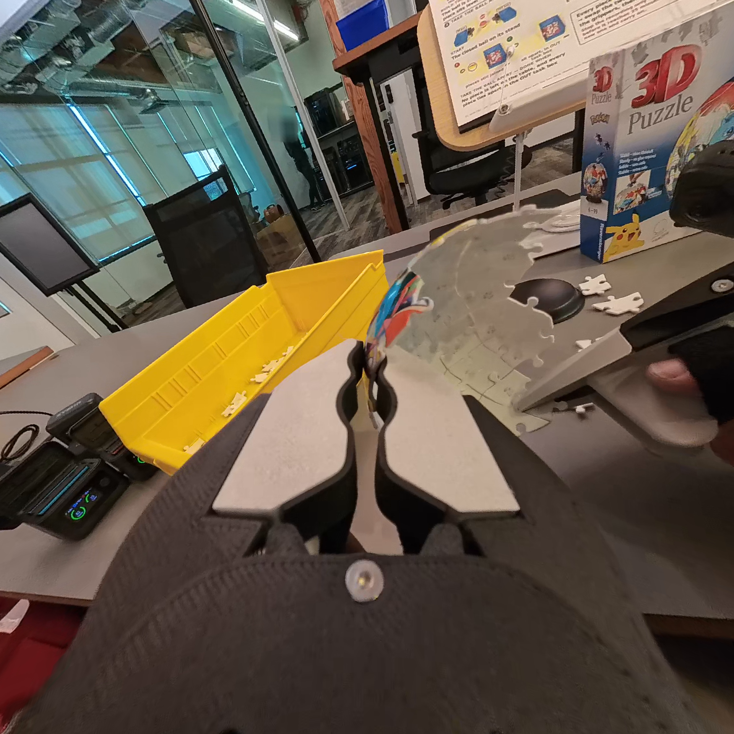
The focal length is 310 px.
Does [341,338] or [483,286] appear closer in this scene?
[483,286]

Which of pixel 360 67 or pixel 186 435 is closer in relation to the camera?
pixel 186 435

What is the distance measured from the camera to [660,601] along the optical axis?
0.473 ft

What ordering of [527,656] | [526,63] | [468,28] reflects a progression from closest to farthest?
[527,656] < [526,63] < [468,28]

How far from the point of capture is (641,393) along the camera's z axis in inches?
5.85

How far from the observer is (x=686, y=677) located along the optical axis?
13.9 centimetres

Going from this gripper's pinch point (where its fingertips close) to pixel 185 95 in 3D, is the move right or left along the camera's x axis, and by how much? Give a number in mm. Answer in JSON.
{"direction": "left", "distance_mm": 2739}

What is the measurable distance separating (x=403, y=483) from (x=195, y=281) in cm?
141.5

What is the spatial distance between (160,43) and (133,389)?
5.250 metres

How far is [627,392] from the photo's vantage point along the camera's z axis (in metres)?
0.152

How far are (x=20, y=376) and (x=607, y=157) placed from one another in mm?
1709

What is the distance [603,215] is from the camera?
0.336 meters

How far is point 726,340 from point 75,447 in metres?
0.692

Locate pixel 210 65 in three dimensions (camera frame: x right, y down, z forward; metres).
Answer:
(-2.340, -4.511, 4.602)

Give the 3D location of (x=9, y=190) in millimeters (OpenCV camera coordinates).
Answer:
(-4333, -2135, 3735)

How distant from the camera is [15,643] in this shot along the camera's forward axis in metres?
0.767

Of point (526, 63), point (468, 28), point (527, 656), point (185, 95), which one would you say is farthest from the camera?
point (185, 95)

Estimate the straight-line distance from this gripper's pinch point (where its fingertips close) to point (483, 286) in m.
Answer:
0.073

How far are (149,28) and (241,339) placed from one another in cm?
485.4

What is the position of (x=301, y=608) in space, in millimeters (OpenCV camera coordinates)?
(-10, 36, 46)

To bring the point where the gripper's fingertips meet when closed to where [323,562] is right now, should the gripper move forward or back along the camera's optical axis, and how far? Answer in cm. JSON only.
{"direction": "back", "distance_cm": 9.1}

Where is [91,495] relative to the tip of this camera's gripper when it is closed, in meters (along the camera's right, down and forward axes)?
(-0.310, 0.155, 0.204)

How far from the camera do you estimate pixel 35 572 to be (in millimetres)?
323

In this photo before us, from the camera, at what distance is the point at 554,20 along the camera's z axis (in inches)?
14.27

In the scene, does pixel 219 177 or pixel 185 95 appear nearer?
pixel 219 177

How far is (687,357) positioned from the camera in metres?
0.134

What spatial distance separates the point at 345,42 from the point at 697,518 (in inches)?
74.73
